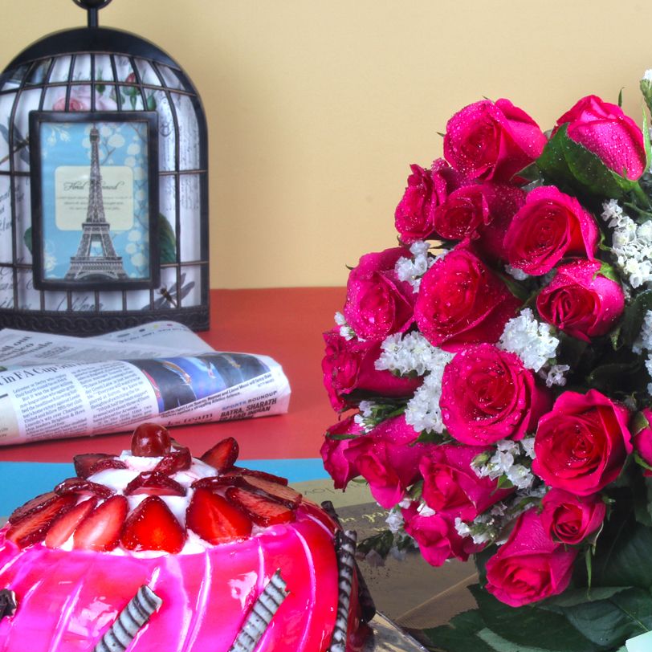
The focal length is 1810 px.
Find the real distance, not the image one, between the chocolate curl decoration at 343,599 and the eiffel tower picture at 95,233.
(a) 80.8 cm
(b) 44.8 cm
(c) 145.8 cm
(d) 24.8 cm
(a) 80.8 cm
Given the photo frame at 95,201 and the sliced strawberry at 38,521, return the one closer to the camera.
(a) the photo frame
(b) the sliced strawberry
(b) the sliced strawberry
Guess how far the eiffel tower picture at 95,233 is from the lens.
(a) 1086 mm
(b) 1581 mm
(b) 1581 mm
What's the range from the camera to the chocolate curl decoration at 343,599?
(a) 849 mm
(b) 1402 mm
(a) 849 mm
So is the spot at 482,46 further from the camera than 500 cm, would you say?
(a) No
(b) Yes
(a) No
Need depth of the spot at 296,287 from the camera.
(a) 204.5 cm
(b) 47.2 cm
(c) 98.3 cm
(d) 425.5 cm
(a) 204.5 cm
